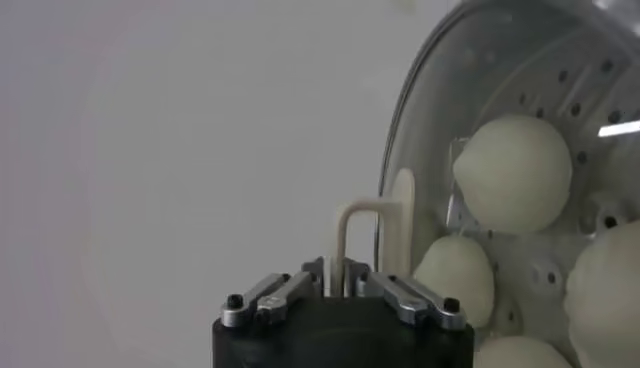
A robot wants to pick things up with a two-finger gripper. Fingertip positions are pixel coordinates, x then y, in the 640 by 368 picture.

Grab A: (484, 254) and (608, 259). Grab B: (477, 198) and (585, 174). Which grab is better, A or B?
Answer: B

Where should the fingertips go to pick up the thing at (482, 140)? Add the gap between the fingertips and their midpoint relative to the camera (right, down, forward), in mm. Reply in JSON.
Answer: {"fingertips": [[510, 245], [524, 103]], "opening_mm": 88, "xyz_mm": [121, -6, 202]}

